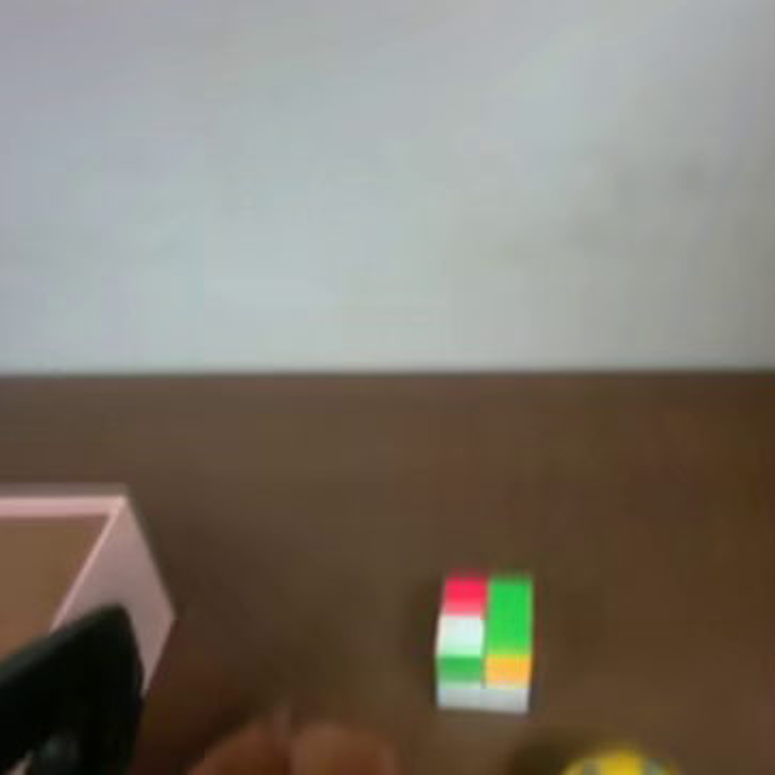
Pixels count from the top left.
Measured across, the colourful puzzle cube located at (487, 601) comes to 4.8 cm.
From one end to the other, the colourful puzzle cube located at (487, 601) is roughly 7.0 cm.
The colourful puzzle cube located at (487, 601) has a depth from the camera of 37.7 cm.
